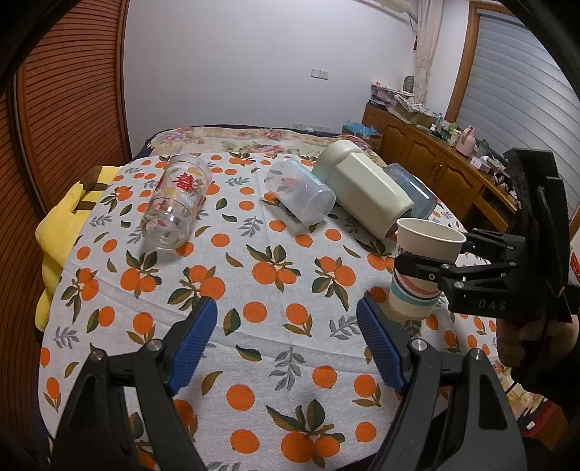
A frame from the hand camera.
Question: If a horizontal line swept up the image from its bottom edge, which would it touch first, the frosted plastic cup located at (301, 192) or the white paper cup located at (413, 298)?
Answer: The white paper cup

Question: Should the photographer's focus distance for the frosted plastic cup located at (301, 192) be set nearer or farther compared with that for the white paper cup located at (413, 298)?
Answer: Farther

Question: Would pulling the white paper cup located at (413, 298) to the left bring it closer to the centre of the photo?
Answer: Yes

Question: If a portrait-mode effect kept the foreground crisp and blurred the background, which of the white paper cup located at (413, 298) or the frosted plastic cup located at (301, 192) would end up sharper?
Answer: The white paper cup

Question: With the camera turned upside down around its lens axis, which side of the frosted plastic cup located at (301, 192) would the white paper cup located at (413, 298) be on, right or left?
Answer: Left

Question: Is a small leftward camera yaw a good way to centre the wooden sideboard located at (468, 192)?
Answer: No

